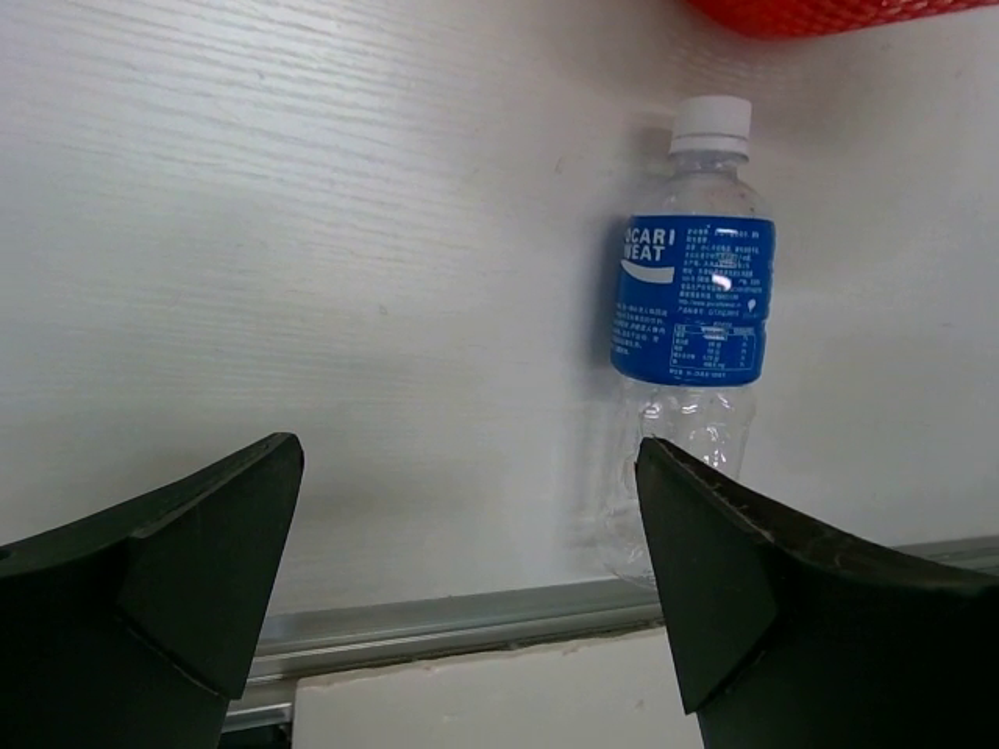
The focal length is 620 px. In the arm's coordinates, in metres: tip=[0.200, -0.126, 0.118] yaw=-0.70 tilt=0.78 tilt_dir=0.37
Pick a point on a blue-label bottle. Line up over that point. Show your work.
Blue-label bottle: pixel (693, 305)
Spot straight below the gripper: (358, 369)
Gap right in the image ≈ 0.118 m
Gap up in the image ≈ 0.026 m
Image right, in the arm's axes = (cos(yaw), sin(yaw)) = (cos(-0.70), sin(-0.70)) = (0.765, -0.644)
Image up, in the arm's axes = (-sin(yaw), cos(yaw)) = (0.644, 0.765)
Move = gap right · image right + gap up · image up = 0.118 · (0.765, -0.644) + 0.026 · (0.644, 0.765) = (0.107, -0.056) m
Target = tip + move = (0.200, -0.126) + (0.107, -0.056) = (0.307, -0.182) m
Distance to move = √(0.107² + (-0.056)²) = 0.121 m
Lined up already (within 0.02 m)? 0.121 ≥ 0.02, so no
